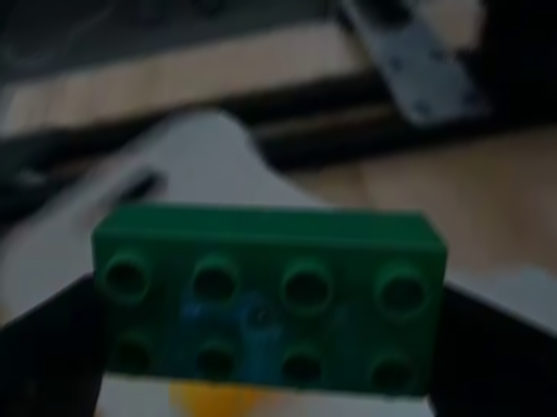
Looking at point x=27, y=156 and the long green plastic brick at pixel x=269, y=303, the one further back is point x=27, y=156.
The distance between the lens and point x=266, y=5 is 2197 millimetres.
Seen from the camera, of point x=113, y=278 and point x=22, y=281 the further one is point x=22, y=281.
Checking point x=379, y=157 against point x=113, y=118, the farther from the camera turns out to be point x=113, y=118.
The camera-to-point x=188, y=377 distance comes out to 92 millimetres.
